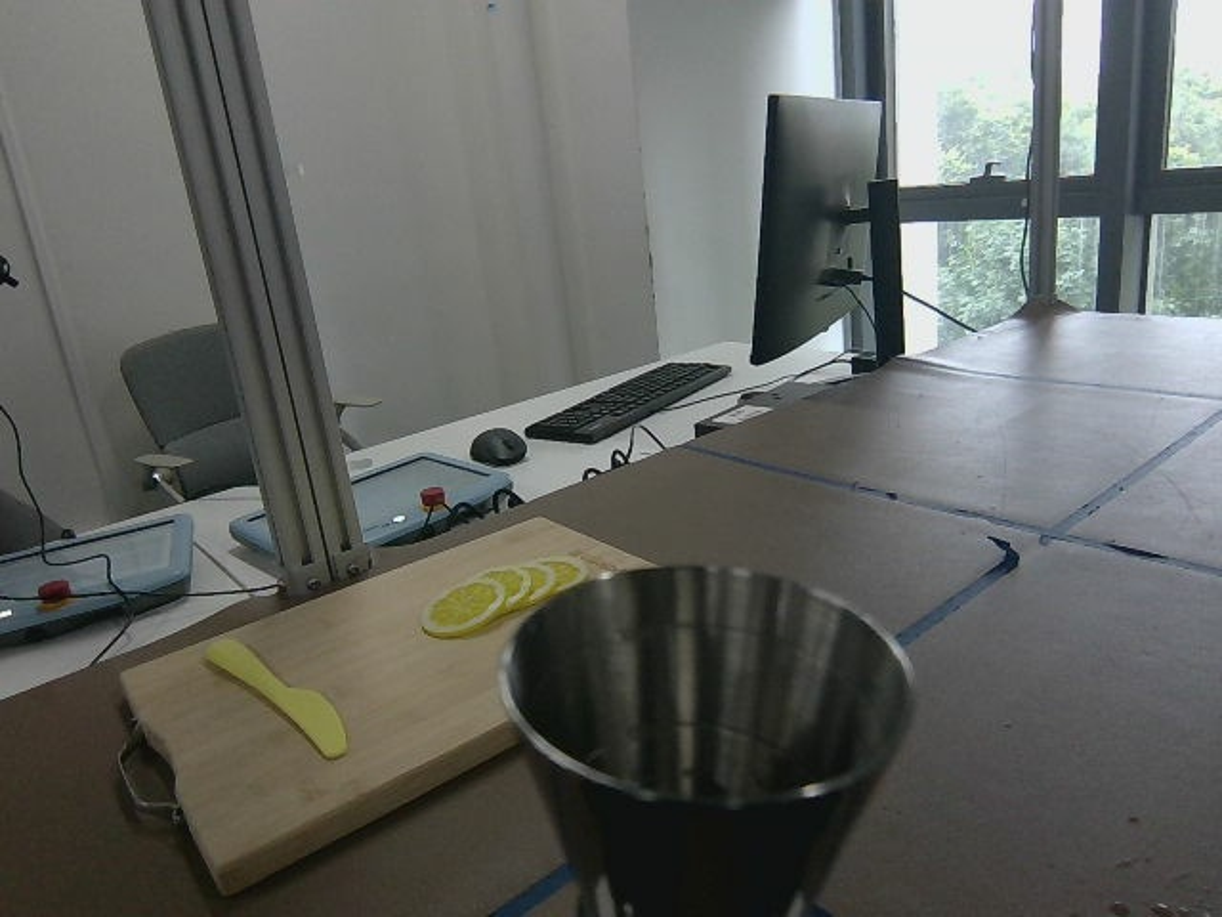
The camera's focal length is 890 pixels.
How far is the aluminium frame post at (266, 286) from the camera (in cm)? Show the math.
Real size ≈ 6.2 cm
Edge pixels: (214, 299), (303, 278)
Apparent size = √((303 − 214)² + (299 − 278)²) = 91 px
Depth = focal length × real size / apparent size = 890 × 6.2 / 91 = 60.6 cm
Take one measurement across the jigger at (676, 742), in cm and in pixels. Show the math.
Real size ≈ 4.9 cm
Edge pixels: (526, 742), (898, 742)
Apparent size = 898 − 526 = 372 px
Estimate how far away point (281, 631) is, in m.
0.600
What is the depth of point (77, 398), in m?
2.246
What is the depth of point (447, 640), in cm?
56.2
